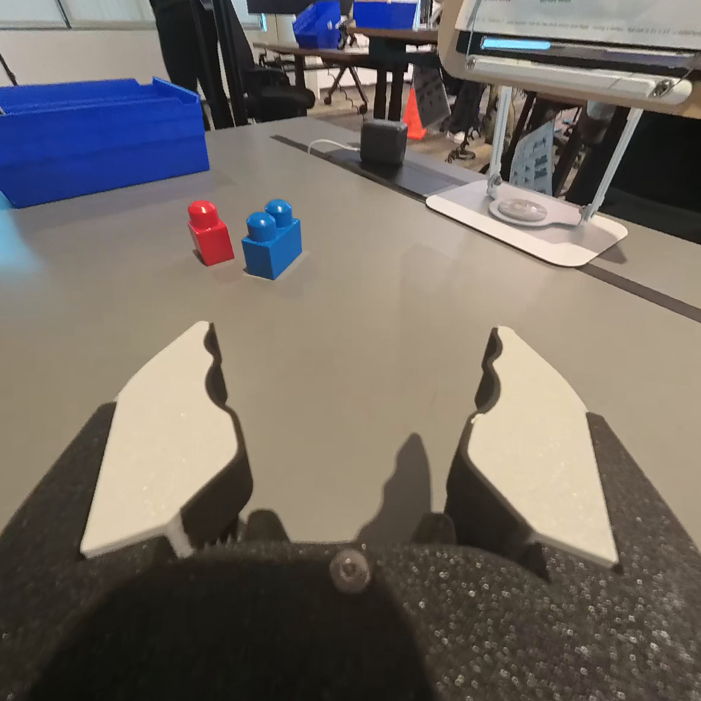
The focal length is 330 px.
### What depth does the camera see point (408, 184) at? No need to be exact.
about 21 in

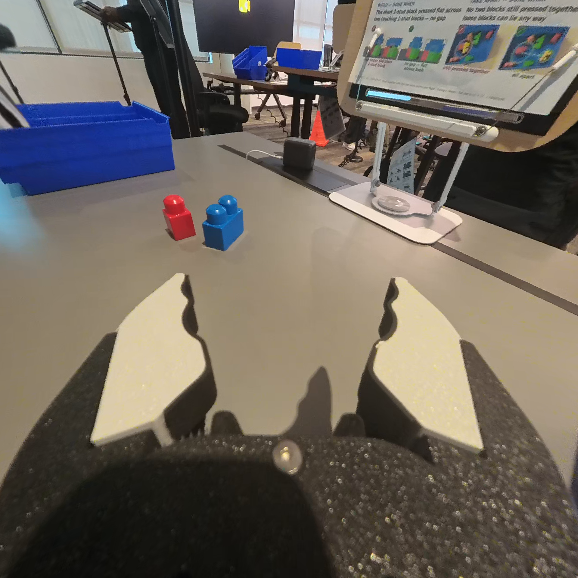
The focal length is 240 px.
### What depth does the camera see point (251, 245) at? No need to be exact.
about 14 in

